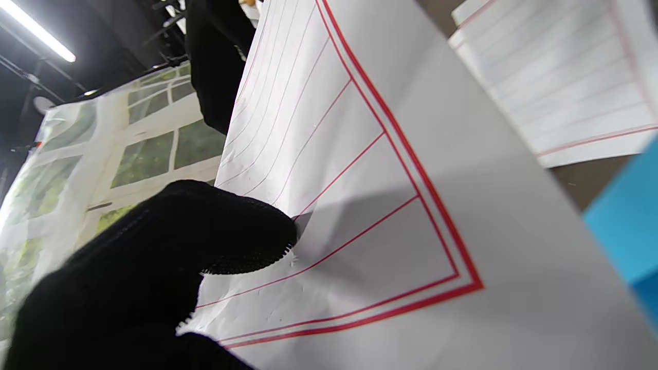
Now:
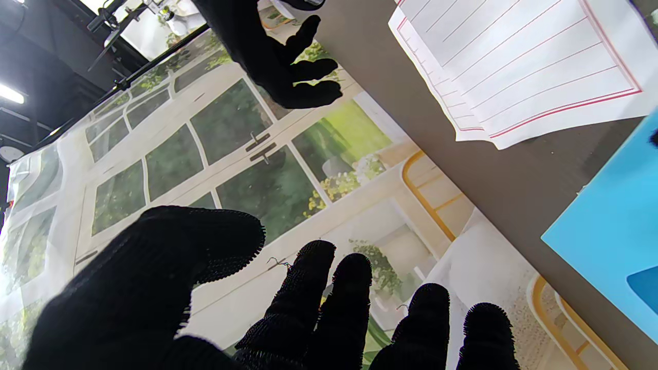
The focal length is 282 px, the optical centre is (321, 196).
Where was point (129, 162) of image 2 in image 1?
[162, 131]
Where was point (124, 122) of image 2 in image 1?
[166, 95]
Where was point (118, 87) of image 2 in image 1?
[168, 64]
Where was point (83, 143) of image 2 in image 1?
[122, 105]
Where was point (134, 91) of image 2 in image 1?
[182, 71]
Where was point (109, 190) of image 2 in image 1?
[136, 151]
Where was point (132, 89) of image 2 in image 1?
[181, 68]
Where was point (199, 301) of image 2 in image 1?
hidden
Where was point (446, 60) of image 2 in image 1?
[491, 85]
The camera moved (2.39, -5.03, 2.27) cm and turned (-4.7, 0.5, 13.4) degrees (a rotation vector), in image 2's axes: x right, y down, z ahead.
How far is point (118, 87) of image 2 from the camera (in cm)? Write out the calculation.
Match in image 1: (168, 64)
Lens distortion: small
With the camera's turn undone = (168, 64) rotated by (4.7, -0.5, -13.4) degrees = (129, 76)
Disparity in x = 129 - 118 = 11 px
Pixels from centre = 129 - 321 = -192 px
Depth = (focal length · move right - pixels from centre · move ahead) / disparity = (282 · 2.39 - (-192) · 2.27) / 11 = (673.98 - (-435.84)) / 11 = 1109.82 / 11 = 100.9 cm
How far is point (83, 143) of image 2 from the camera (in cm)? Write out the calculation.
Match in image 1: (122, 105)
Lens distortion: small
With the camera's turn undone = (122, 105) rotated by (4.7, -0.5, -13.4) degrees = (95, 129)
Disparity in y = 129 - 143 = -14 px
Pixels from centre = 129 - 196 = -67 px
Depth = (focal length · move down - pixels from centre · move ahead) / disparity = (282 · (-5.03) - (-67) · 2.27) / (-14) = (-1418.46 - (-152.09)) / (-14) = -1266.37 / (-14) = 90.5 cm
